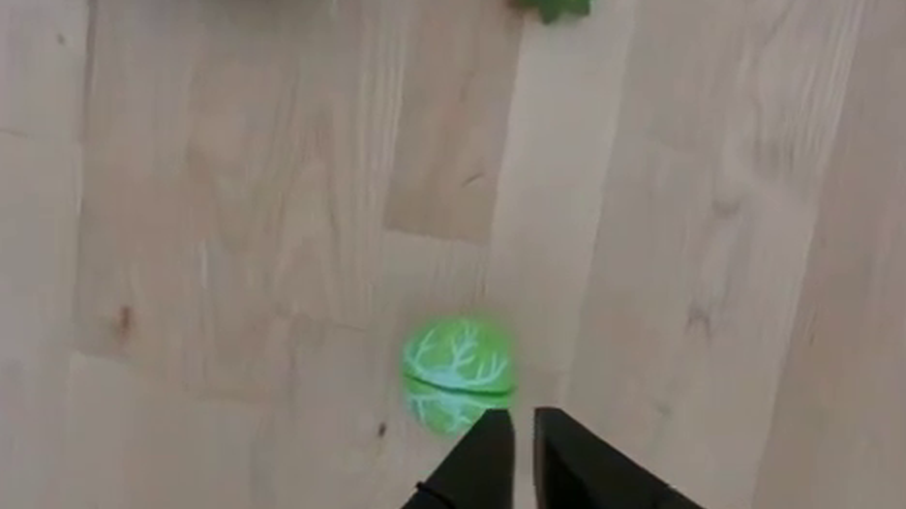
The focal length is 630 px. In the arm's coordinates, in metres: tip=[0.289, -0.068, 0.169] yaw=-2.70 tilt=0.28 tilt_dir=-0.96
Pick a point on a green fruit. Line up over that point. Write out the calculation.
Green fruit: at (457, 368)
Going straight down, the gripper lands at: (504, 341)
Offset right in the image ≈ -0.019 m
Offset up in the image ≈ -0.011 m
Image right, in the arm's axes = (cos(yaw), sin(yaw)) = (cos(-2.70), sin(-2.70)) = (-0.904, -0.427)
Image up, in the arm's axes = (-sin(yaw), cos(yaw)) = (0.427, -0.904)
Move = offset right × image right + offset up × image up = -0.019 × (-0.904, -0.427) + (-0.011) × (0.427, -0.904) = (0.012, 0.018) m
Goal = tip + move = (0.289, -0.068) + (0.012, 0.018) = (0.301, -0.050) m
Distance to move = √(0.012² + 0.018²) = 0.022 m
Lined up before the move (within 0.02 m)? 0.022 ≥ 0.02, so no
